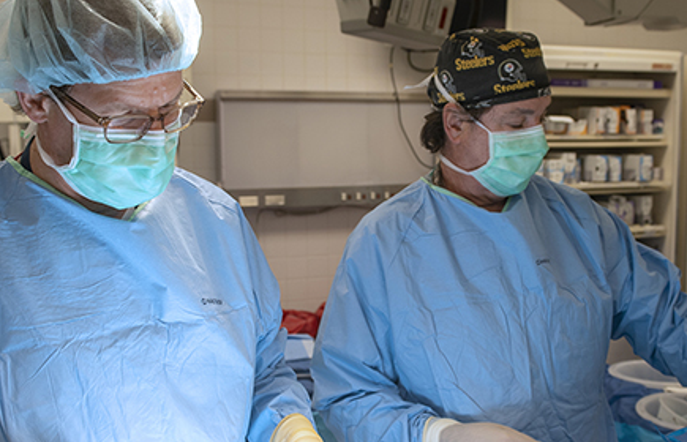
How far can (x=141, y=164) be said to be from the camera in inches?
45.1

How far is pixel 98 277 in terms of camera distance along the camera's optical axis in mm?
1134

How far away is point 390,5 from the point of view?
1.71 meters

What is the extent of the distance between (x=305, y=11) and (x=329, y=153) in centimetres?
86

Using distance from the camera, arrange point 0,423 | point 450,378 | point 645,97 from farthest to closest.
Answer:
point 645,97 → point 450,378 → point 0,423

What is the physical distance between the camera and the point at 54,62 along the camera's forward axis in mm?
1078

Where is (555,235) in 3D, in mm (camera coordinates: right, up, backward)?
(500, -35, -1684)

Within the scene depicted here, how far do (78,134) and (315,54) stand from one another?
3.42 m

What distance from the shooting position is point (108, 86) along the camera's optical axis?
1.13 metres

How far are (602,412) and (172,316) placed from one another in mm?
1020

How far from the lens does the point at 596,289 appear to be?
5.28ft

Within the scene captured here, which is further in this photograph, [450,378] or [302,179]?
[302,179]

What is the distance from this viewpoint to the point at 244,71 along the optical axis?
4.29m

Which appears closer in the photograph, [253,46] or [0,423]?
[0,423]

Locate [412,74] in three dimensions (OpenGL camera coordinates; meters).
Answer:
(0.44, 0.92, -4.57)

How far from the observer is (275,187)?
4245mm

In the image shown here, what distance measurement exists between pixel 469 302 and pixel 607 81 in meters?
3.06

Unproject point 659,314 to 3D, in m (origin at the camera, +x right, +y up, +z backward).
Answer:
(0.74, -0.22, -1.65)

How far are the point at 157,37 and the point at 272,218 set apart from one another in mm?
3315

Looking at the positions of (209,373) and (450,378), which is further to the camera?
(450,378)

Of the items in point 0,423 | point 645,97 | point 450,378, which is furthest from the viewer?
point 645,97

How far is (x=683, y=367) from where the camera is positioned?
160 centimetres

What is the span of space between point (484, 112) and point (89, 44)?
3.04ft
